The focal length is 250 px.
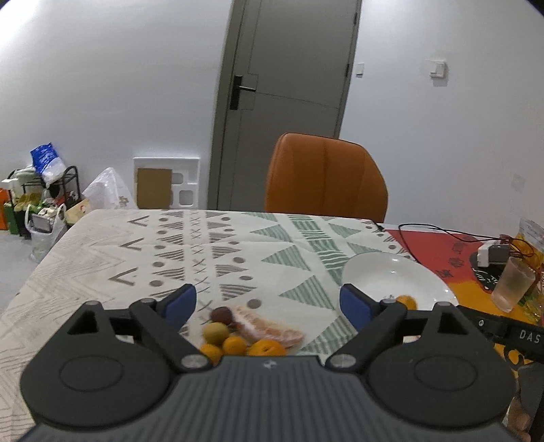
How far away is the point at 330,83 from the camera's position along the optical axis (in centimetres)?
154.1

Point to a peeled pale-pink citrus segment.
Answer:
[269, 332]

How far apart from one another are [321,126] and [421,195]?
930mm

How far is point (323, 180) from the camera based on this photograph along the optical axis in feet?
2.77

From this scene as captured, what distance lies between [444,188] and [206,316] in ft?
3.42

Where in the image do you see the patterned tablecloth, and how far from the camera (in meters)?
(211, 252), 0.399 meters

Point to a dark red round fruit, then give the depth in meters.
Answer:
(221, 313), 0.272 meters

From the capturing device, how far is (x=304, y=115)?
1.62 m

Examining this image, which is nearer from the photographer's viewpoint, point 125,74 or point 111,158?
point 125,74

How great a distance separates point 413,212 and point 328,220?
742 millimetres

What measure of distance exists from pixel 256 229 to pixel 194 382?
17.35 inches

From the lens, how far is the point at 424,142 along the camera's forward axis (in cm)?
97.1

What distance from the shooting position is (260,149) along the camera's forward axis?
1.67m

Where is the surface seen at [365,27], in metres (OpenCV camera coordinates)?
(0.664, -1.388, 1.254)

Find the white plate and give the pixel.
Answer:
[371, 272]

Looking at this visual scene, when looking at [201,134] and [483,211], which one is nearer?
[483,211]

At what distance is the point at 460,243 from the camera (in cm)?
61.4

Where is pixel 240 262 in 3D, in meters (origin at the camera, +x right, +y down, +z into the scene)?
(-0.044, 0.052, 0.389)

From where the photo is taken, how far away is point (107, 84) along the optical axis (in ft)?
3.92

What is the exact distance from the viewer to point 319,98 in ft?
5.18

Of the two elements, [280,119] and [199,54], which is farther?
[280,119]
